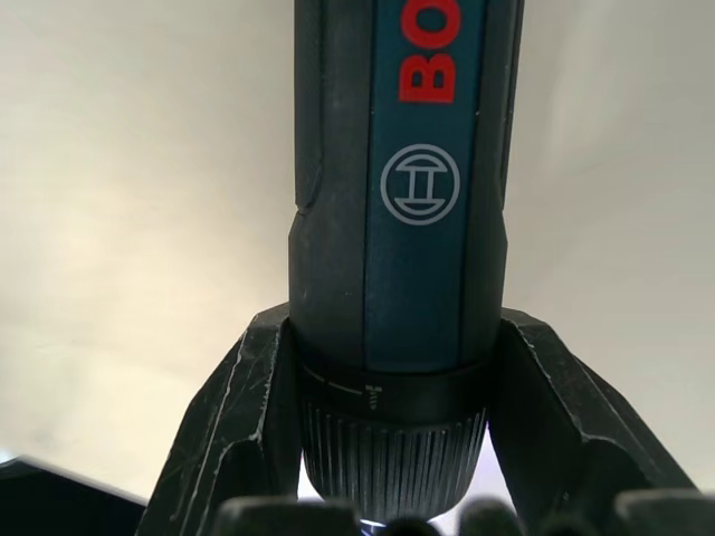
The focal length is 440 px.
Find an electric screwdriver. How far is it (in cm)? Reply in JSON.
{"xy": [406, 83], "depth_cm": 6.0}
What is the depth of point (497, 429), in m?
0.082
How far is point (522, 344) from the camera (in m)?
0.072
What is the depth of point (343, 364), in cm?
7.2
